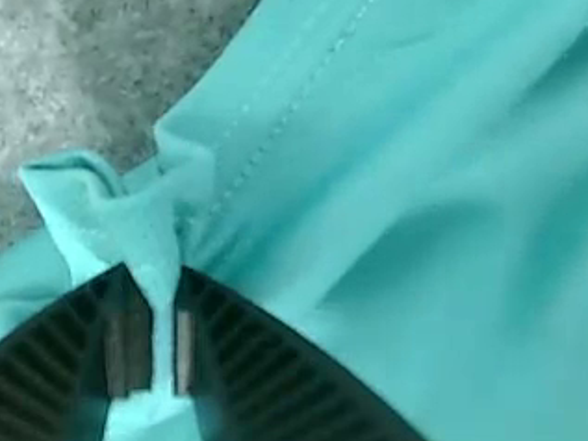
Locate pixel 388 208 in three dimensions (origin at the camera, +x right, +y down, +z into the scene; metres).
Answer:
(0.016, -0.002, 0.148)

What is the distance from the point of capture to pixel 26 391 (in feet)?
0.326

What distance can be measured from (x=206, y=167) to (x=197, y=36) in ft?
0.085

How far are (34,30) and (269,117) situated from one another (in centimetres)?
4.5

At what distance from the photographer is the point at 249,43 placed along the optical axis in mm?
140

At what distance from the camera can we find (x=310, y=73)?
14.0 centimetres

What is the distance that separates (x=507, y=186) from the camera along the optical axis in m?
0.151

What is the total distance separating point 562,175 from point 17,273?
99 mm

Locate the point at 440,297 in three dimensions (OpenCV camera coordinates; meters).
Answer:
(0.026, 0.014, 0.156)

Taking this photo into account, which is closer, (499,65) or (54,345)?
(54,345)

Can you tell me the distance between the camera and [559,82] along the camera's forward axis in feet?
0.478

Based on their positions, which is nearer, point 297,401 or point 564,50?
point 297,401

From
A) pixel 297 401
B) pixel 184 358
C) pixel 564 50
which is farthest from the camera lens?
pixel 564 50

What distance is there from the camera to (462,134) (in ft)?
0.474

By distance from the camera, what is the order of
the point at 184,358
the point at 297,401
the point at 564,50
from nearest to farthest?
the point at 297,401 < the point at 184,358 < the point at 564,50

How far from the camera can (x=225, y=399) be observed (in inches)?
4.10

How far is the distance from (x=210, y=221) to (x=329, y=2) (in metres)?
0.042

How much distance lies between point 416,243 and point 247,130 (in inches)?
1.45

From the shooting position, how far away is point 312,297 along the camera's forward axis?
0.150 m

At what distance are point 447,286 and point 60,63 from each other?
0.081m

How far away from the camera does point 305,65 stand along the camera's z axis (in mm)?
139

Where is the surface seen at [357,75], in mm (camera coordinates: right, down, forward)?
(11, -24, 140)
